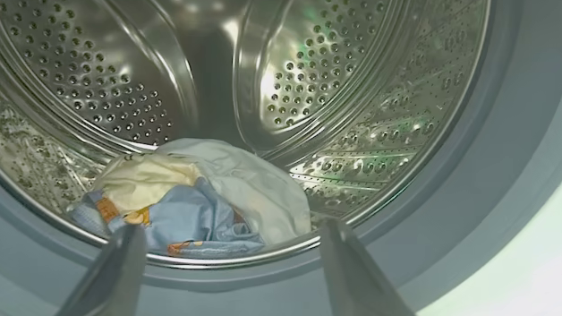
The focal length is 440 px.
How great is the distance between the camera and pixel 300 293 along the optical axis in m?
0.27

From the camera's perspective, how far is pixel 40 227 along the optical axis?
234 mm

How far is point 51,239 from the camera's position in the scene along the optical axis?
0.774 feet

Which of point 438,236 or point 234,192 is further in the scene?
point 234,192

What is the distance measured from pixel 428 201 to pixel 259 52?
27.1cm

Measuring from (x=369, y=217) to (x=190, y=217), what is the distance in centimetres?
13.5

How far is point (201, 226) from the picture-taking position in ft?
1.10

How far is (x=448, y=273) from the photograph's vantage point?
243 millimetres

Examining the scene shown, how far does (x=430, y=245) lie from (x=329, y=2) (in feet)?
0.95

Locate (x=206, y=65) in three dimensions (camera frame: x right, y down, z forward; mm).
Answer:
(-79, -98, 458)

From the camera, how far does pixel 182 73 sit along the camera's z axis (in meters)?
0.45

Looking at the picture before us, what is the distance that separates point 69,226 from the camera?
260mm

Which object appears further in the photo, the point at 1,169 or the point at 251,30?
the point at 251,30

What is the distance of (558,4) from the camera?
17.4cm

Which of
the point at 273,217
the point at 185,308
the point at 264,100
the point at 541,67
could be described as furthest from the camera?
the point at 264,100

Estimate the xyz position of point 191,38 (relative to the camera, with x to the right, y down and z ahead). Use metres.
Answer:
(-0.092, -0.122, 0.439)

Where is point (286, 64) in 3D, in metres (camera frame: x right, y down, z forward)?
(0.006, -0.102, 0.474)

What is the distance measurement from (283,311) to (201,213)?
0.11 metres

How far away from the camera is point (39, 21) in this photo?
383 millimetres

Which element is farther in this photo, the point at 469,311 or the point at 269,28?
the point at 269,28

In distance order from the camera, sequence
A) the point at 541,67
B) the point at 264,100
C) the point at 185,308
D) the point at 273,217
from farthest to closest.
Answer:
the point at 264,100, the point at 273,217, the point at 185,308, the point at 541,67

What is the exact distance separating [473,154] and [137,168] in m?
0.26

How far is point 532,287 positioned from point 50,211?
0.29m
